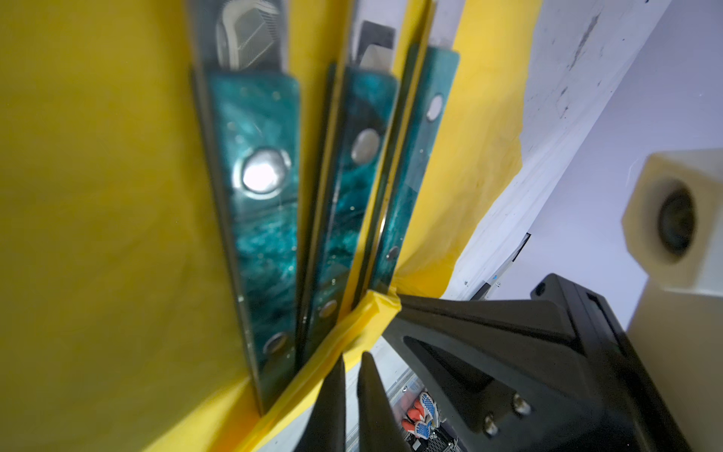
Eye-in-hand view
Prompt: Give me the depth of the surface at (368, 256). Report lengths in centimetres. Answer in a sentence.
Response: That's 8.4 cm.

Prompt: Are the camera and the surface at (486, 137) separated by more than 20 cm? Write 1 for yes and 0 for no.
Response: 0

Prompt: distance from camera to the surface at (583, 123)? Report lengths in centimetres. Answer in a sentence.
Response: It's about 32.5 cm away.

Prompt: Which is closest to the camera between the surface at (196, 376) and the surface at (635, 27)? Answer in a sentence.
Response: The surface at (196, 376) is closest.

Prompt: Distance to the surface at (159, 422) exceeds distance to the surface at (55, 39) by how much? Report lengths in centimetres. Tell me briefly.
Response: 3.7 cm.

